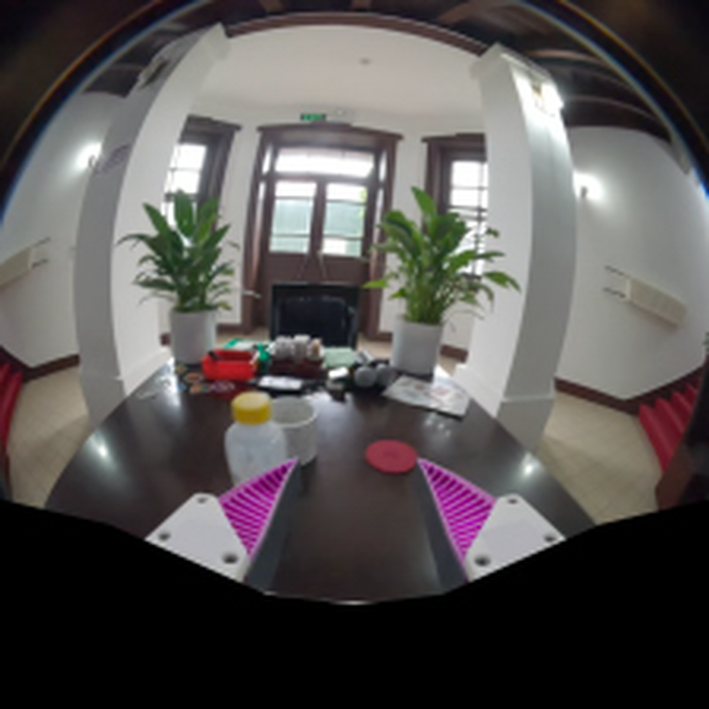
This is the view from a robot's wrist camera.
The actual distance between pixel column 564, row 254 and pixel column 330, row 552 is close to 165.5 cm.
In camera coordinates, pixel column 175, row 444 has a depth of 39.5 cm.
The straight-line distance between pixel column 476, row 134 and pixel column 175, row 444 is 406.6 cm.
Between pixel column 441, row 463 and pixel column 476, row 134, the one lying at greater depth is pixel column 476, row 134.
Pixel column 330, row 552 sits 26.1 cm from the camera.
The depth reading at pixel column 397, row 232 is 72.9 cm.
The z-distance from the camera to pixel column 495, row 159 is 122.5 cm.
